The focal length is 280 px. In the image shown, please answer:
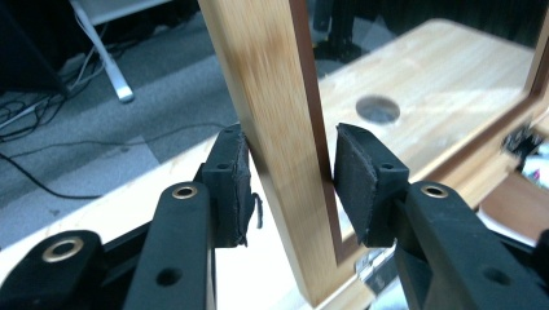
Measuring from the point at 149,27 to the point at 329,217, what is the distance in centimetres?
211.1

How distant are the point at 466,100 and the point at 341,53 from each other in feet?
4.071

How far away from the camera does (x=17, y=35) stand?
3.494 ft

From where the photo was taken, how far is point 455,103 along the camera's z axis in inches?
12.82

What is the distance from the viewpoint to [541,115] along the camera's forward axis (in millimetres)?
203

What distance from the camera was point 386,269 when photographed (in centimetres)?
14.2

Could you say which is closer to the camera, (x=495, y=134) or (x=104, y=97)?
(x=495, y=134)

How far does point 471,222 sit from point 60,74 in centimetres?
204.1

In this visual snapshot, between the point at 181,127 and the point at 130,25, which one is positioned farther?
the point at 130,25

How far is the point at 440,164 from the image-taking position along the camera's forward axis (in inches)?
7.02

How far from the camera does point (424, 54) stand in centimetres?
39.4

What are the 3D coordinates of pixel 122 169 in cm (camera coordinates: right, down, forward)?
(-62.6, 6.0, 115.2)

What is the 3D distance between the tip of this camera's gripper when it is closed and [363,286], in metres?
0.075

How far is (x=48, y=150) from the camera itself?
1.237m

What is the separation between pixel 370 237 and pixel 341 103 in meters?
0.272

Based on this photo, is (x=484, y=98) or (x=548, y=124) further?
(x=484, y=98)

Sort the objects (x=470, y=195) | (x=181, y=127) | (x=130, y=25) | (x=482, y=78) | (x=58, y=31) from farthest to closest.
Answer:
1. (x=130, y=25)
2. (x=58, y=31)
3. (x=181, y=127)
4. (x=482, y=78)
5. (x=470, y=195)

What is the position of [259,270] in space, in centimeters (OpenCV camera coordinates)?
(-1.1, 8.9, 21.6)

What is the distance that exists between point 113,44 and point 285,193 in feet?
6.806

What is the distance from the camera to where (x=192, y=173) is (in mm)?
281

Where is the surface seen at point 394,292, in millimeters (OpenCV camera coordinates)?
(66, 75, 153)

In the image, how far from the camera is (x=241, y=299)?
0.204 m

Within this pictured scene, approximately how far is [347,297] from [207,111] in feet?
4.281

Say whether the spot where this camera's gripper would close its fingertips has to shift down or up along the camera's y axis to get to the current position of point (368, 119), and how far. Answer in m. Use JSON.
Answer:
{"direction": "up", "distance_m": 0.043}

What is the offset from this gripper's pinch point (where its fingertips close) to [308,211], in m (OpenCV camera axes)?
(0.002, 0.018, -0.011)

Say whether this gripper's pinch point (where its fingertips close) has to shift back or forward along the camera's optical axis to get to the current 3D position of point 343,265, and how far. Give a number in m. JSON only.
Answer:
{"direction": "forward", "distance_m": 0.021}

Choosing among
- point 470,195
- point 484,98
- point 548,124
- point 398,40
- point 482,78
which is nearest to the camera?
point 470,195
